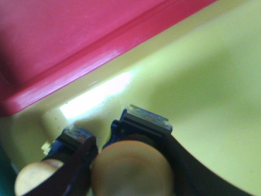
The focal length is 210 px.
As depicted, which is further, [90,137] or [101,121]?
[101,121]

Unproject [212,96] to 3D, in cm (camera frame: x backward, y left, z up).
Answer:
(-19.7, -7.5, 0.1)

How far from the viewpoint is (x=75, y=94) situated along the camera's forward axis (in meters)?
0.21

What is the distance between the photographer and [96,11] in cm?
19.1

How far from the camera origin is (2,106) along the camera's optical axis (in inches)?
7.20

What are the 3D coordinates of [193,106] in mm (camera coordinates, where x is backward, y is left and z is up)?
(-200, -59, -8)

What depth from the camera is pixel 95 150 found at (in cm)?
10.0

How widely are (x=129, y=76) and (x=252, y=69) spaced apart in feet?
0.36

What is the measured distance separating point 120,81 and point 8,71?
4.34 inches

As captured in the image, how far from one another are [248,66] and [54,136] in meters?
0.20

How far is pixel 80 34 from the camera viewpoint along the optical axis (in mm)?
196

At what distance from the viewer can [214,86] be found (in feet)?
0.64

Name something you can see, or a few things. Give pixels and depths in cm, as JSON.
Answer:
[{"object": "button", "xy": [131, 170], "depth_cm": 8.5}, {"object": "red tray", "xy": [56, 34], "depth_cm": 19.8}, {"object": "yellow tray", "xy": [206, 73], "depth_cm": 19.4}]

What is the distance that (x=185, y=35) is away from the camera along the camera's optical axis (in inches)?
7.43

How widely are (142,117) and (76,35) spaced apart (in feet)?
0.38

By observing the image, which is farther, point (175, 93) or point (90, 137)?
point (175, 93)

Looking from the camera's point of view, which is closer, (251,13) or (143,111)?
(143,111)

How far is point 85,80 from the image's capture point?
19.3cm
